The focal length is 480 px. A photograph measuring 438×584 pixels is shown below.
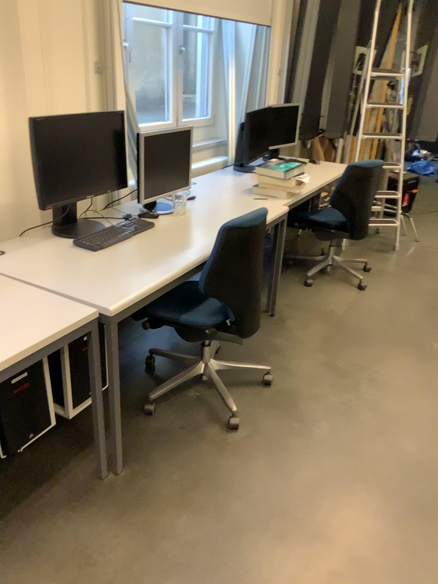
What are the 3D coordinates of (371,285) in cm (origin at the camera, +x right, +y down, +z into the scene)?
(118, 0, 369)

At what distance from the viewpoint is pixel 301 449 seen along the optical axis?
205 cm

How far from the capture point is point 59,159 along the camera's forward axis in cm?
197

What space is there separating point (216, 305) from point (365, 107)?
9.10 ft

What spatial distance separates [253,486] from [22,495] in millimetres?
856

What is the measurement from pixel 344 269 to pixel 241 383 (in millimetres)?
1839

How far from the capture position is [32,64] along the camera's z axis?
2068mm

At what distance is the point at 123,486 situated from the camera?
183 cm

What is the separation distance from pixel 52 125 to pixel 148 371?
1.22m

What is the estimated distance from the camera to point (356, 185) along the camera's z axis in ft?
11.1

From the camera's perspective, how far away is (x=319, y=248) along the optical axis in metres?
4.23

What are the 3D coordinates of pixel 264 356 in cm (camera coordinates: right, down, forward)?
(26, 40, 272)

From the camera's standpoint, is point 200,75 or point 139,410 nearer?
point 139,410

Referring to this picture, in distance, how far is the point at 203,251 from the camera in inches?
81.5

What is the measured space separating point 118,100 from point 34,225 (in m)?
0.80

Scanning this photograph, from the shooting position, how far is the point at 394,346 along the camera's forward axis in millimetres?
2854

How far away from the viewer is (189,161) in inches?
119

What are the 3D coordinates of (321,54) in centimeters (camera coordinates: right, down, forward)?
(90, -201, 421)

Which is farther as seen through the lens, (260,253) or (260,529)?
(260,253)

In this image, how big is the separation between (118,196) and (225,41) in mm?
2460

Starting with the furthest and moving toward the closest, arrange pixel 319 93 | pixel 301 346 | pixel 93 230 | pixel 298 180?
pixel 319 93, pixel 298 180, pixel 301 346, pixel 93 230

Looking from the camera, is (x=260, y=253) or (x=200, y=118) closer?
(x=260, y=253)

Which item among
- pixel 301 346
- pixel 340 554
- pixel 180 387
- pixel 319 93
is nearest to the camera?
pixel 340 554
